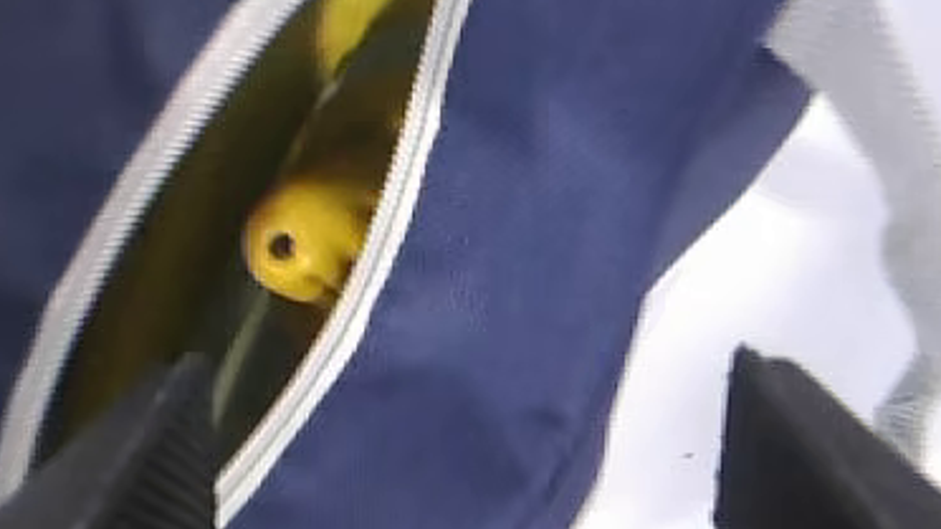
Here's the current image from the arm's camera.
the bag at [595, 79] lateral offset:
0.02 m right
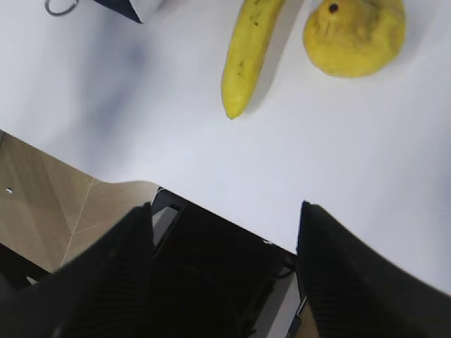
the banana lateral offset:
0.02 m right
